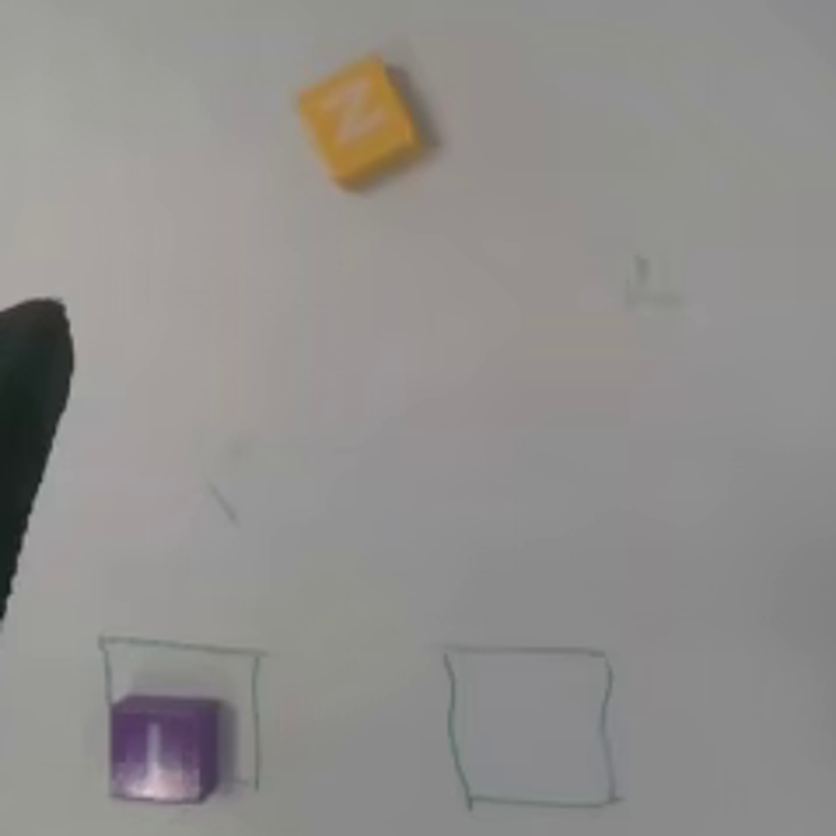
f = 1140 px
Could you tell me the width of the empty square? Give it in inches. about 1.9 inches
